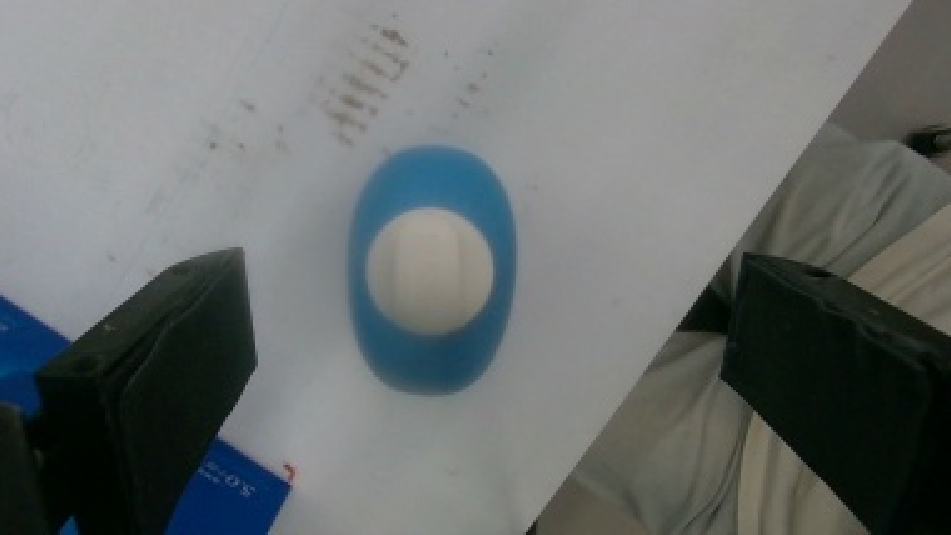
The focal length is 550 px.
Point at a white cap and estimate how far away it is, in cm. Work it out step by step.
Location: (429, 271)
Edges: (366, 271), (491, 271)
Span in pixels = 491 - 366 = 125 px
True span ~ 3.1 cm
Distance from the camera = focal length * true span / span in pixels = 550 * 3.1 / 125 = 13.6 cm
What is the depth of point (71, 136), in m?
0.323
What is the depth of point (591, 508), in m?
1.019
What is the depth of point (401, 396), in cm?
33.4
